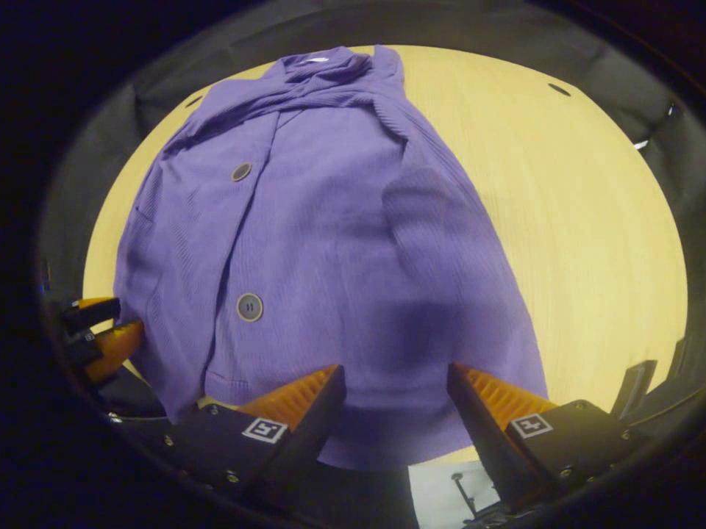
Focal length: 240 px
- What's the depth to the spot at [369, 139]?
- ~17.0 centimeters
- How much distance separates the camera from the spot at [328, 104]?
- ~20.0 centimeters
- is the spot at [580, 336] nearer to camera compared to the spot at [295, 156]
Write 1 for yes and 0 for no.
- 1
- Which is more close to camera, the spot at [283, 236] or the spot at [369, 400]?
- the spot at [369, 400]
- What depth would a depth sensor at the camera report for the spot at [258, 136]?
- ~20.3 centimeters
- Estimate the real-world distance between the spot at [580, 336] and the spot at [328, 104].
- ~33.7 centimeters
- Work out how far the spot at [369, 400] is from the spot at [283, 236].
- ~13.4 centimeters
